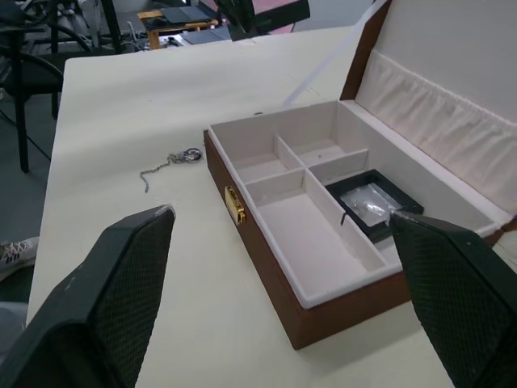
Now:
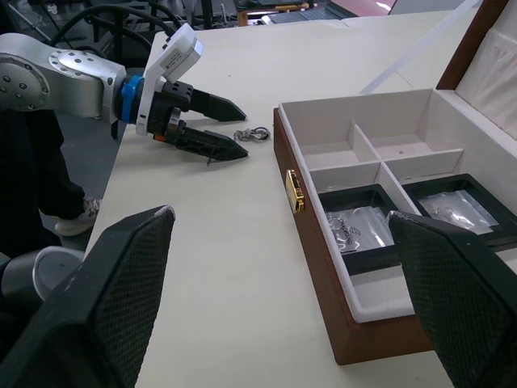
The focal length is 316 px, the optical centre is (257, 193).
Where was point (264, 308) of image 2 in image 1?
[223, 316]
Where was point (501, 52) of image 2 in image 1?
[382, 68]
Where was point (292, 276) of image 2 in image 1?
[244, 281]
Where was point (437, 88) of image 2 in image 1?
[340, 99]
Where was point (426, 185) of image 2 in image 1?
[344, 183]
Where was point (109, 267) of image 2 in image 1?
on the gripper
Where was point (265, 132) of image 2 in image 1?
[197, 153]
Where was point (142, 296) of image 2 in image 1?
on the gripper
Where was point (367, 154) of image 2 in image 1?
[293, 162]
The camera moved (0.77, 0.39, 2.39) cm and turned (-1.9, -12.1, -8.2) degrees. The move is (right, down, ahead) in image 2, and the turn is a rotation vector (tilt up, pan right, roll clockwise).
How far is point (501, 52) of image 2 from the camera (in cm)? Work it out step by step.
Same point in image 1: (382, 68)
Lens distortion: too large to triangulate
Estimated depth: about 27.3 cm
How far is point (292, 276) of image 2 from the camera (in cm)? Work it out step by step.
Same point in image 1: (244, 281)
Lens distortion: small
With the camera's turn undone = (244, 281) rotated by (1.9, 12.1, 8.2) degrees = (299, 273)
Shift in x = 299 - 292 = 7 px, too small to triangulate
Estimated depth: about 23.8 cm
